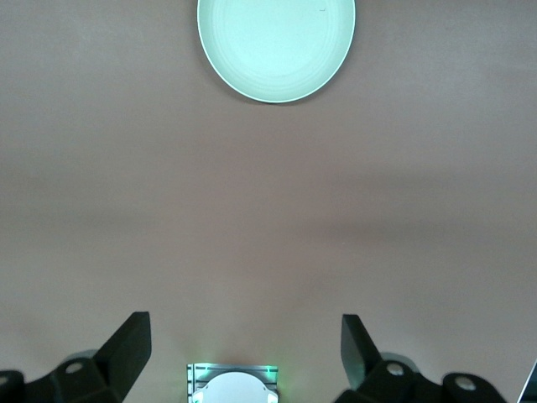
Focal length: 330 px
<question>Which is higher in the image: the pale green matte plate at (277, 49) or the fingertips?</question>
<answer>the pale green matte plate at (277, 49)</answer>
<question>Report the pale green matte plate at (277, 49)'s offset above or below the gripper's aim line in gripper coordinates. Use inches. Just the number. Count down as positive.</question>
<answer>-9.9</answer>
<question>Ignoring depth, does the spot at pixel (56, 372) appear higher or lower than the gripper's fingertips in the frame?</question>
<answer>lower</answer>
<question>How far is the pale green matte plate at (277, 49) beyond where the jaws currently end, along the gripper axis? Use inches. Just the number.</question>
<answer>14.2</answer>
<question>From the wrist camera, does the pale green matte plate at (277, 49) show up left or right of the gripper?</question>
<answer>right</answer>
